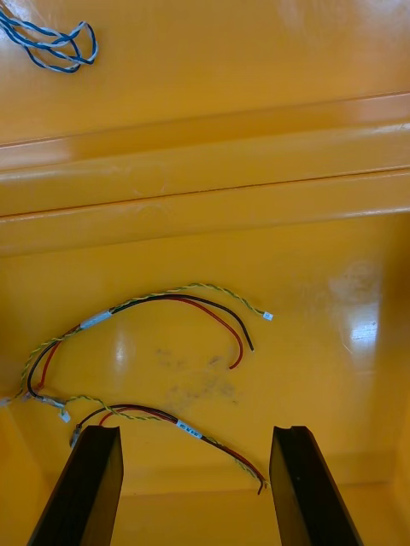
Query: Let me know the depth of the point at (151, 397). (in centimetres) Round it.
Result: 24 centimetres.
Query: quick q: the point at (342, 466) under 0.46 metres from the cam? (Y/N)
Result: Y
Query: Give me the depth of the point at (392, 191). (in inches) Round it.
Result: The camera is 4 inches from the point at (392, 191).
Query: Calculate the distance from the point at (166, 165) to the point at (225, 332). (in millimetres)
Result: My estimate is 133 millimetres.
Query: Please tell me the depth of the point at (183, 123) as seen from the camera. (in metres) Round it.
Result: The point at (183, 123) sits about 0.16 metres away.
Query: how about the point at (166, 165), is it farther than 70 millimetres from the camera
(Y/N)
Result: Y
